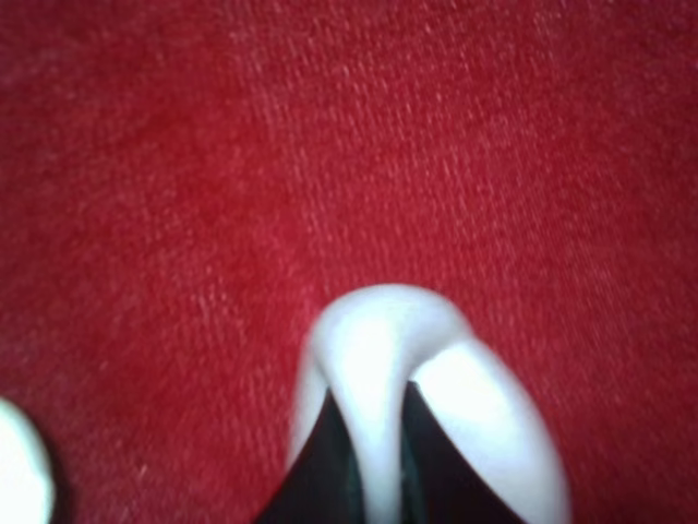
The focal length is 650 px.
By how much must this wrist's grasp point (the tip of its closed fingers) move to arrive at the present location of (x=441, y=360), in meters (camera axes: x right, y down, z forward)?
(0.016, -0.010, 0.027)

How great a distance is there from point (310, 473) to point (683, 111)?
12.1cm

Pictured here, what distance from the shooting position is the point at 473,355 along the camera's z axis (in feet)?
0.498

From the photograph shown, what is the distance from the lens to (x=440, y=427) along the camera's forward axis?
0.324 ft

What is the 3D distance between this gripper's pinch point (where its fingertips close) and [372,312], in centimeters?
3.1

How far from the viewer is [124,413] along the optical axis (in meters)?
0.158

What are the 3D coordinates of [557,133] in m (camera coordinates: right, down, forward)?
(0.049, -0.031, 0.152)

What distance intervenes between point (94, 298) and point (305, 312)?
50mm

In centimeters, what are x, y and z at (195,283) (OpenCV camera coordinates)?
(-3.6, 0.4, 15.6)

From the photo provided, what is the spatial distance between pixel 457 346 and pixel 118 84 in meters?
0.099

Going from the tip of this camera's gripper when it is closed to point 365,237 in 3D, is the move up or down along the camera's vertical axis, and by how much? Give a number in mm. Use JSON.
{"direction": "up", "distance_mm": 38}

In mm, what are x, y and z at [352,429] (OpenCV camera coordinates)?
(1, 24, 98)

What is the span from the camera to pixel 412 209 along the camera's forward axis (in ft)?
0.507

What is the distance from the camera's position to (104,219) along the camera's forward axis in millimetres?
155

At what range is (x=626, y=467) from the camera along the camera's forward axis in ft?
0.509

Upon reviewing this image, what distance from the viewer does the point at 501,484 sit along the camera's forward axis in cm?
14.1

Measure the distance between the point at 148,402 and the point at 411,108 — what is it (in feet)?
0.306

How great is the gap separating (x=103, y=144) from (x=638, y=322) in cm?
13.2

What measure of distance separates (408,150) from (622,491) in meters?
0.094

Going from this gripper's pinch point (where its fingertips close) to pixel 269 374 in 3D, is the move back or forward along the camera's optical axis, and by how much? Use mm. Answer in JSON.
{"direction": "forward", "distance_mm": 37}

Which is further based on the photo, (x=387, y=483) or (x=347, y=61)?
(x=347, y=61)

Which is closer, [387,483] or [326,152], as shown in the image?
[387,483]

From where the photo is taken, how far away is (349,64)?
152 millimetres

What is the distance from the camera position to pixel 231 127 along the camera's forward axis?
0.503 ft
